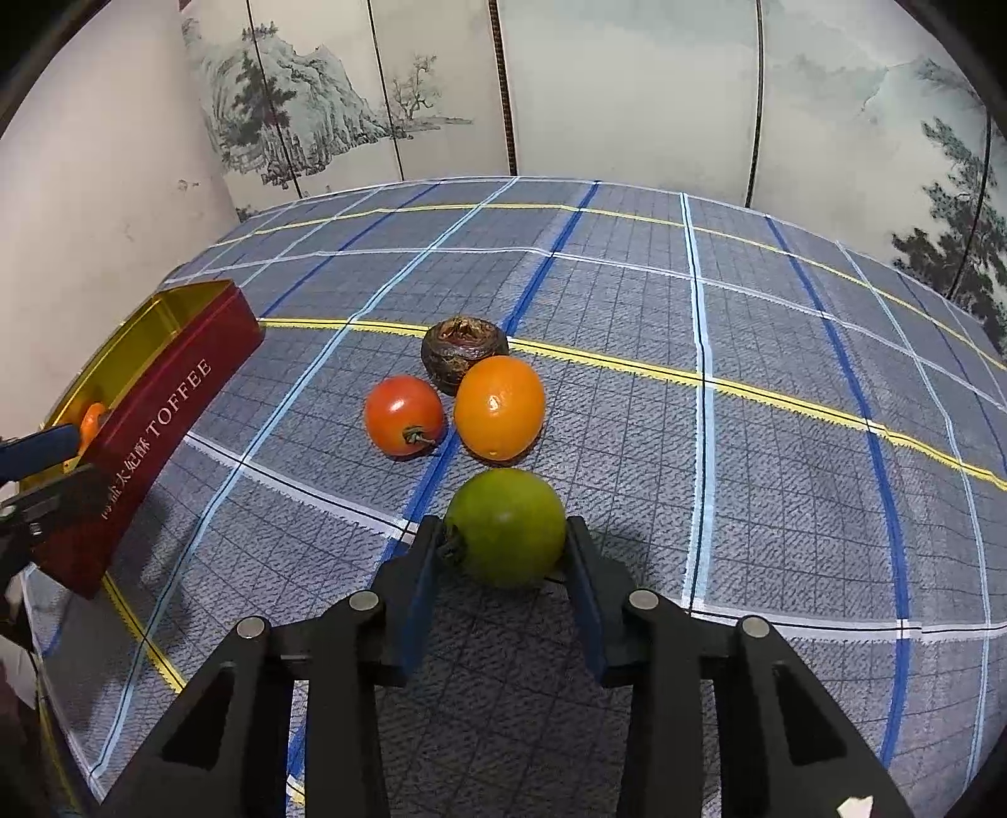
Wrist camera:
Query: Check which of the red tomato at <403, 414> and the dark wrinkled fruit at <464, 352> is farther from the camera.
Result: dark wrinkled fruit
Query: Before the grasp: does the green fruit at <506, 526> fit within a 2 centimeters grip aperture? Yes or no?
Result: No.
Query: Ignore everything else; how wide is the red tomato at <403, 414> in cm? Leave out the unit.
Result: 3.2
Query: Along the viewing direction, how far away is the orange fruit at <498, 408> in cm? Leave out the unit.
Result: 13.2
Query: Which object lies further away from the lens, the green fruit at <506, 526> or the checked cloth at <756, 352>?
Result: checked cloth
